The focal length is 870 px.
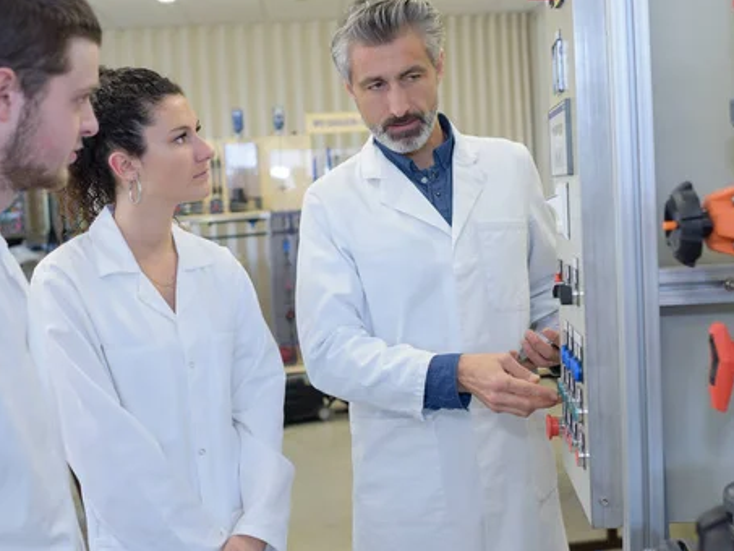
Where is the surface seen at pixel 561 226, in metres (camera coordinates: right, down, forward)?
(0.32, -0.08, 1.41)

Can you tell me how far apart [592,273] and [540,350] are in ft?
1.44

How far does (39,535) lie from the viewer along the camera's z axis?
116 centimetres

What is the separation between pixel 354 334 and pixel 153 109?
59 cm

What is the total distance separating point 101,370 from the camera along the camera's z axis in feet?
5.03

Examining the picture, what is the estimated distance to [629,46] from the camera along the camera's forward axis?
3.72 feet

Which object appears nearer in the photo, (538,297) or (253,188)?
(538,297)

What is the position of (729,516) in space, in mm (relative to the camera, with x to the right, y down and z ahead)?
(361, 239, 862)

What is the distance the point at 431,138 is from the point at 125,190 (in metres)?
0.63

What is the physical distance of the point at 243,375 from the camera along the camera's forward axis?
172 cm

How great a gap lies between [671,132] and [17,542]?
40.7 inches

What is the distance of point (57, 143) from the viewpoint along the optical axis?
3.88ft

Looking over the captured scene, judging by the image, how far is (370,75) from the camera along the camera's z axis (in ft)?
5.54

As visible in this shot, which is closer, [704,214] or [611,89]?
[704,214]

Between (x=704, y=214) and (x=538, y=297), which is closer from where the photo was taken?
(x=704, y=214)

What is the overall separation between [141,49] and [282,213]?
218 cm

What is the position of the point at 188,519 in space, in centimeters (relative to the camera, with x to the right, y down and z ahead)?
(-31, 42, 152)

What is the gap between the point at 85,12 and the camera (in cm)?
122

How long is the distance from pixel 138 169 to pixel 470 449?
2.75ft

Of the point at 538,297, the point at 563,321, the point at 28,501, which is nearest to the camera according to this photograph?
the point at 28,501

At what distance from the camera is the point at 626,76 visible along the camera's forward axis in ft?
3.72

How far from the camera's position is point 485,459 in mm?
1659

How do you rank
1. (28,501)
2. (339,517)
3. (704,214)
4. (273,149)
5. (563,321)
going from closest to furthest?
(704,214) < (28,501) < (563,321) < (339,517) < (273,149)
